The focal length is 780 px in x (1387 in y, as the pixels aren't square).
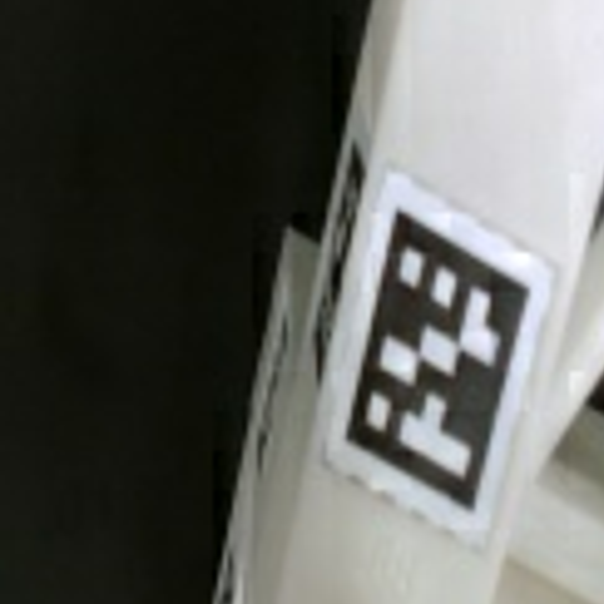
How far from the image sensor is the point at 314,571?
0.111 m

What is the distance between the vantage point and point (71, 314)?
206mm

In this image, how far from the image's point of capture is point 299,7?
0.196 m

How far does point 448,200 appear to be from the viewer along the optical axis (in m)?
0.104

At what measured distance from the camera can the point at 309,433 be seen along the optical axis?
0.109 meters

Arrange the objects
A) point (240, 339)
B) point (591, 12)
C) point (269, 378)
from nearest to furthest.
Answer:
point (591, 12)
point (269, 378)
point (240, 339)

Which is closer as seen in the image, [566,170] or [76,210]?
[566,170]

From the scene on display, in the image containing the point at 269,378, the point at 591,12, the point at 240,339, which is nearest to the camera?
the point at 591,12

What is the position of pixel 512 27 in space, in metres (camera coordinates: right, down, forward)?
(0.027, -0.020, 0.101)

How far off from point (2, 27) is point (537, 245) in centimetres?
14.2

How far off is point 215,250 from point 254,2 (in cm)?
3.7

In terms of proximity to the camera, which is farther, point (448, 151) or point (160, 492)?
point (160, 492)

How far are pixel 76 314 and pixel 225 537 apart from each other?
0.053 m

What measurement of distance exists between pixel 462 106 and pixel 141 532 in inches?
5.54

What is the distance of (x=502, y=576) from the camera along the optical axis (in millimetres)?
117

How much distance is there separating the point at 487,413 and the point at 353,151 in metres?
0.029

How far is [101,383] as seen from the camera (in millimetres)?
209

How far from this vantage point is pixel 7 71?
7.73 inches

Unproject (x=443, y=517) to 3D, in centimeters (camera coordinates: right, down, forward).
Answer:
(2.0, 1.7, 11.0)

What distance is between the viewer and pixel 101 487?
0.213 metres

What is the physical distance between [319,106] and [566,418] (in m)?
0.098

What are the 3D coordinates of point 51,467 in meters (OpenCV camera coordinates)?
(-0.068, 0.025, 0.212)
